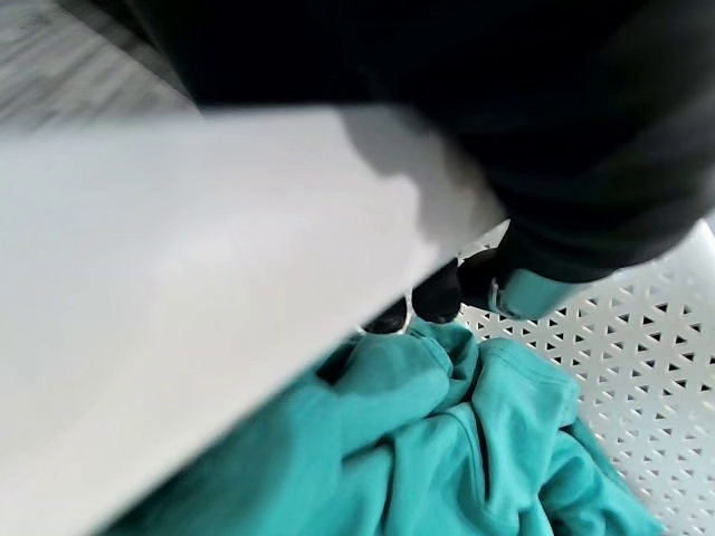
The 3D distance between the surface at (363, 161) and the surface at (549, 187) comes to 3.5 centimetres.
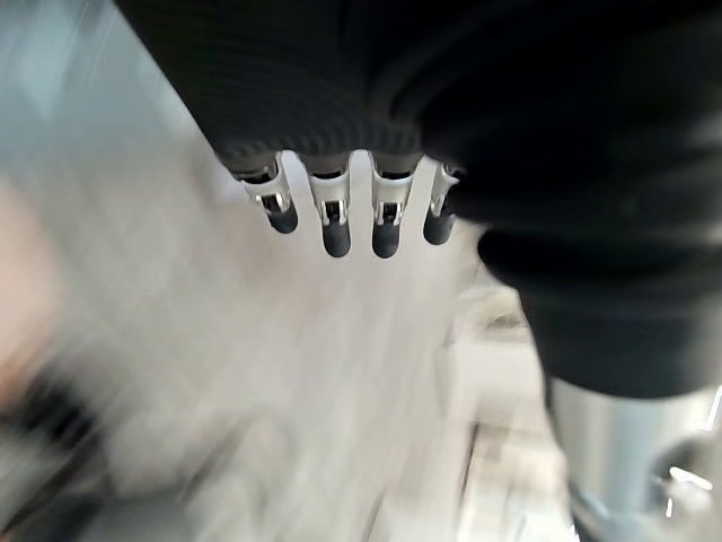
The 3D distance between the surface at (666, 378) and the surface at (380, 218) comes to 13.5 centimetres.
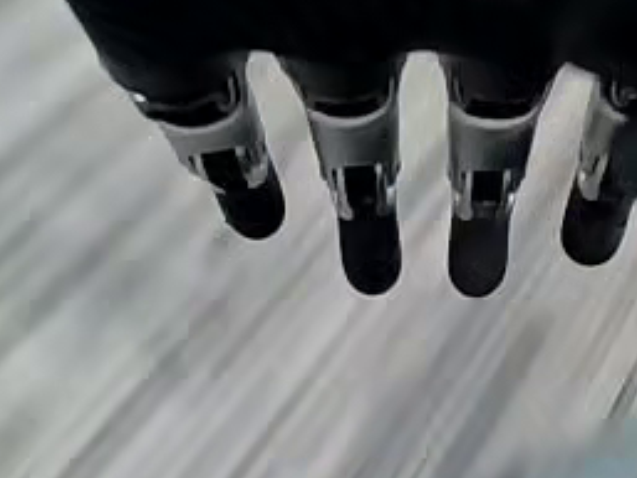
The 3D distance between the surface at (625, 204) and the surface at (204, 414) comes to 52.7 centimetres.
